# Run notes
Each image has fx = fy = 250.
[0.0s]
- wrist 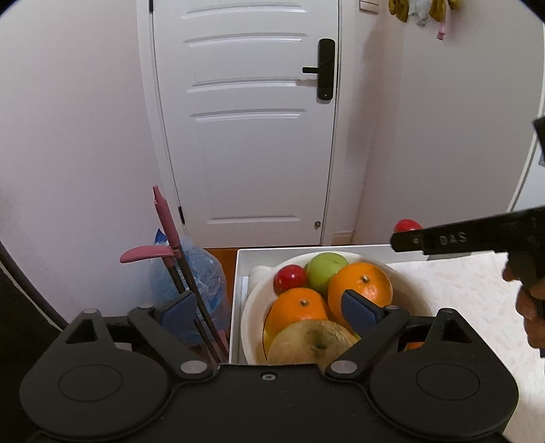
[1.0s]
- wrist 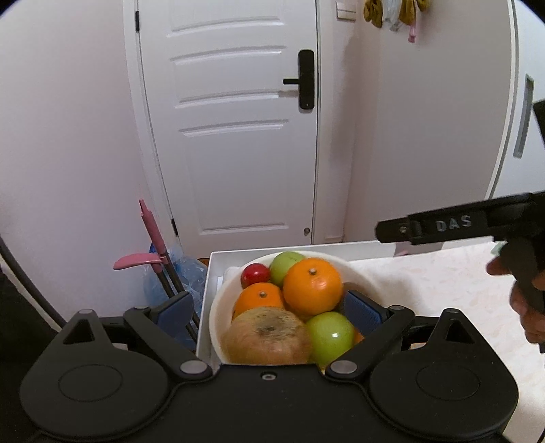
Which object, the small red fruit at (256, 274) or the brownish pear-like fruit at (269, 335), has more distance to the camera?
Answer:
The small red fruit
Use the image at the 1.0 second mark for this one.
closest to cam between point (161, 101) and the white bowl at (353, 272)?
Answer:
The white bowl at (353, 272)
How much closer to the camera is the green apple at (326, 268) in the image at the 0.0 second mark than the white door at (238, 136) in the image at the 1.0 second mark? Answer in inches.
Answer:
31.8 inches
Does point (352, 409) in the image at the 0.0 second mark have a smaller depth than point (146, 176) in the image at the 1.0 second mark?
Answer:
Yes
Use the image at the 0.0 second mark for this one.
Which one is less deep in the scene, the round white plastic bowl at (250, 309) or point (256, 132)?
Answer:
The round white plastic bowl at (250, 309)
